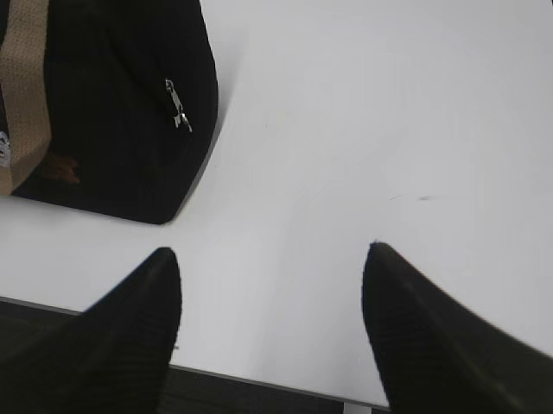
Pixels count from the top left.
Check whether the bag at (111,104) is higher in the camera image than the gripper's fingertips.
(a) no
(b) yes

(b)

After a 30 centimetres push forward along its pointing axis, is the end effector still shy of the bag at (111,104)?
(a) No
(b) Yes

(a)

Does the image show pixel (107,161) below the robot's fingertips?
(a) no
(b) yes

(a)

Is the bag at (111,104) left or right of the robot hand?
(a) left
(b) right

(a)

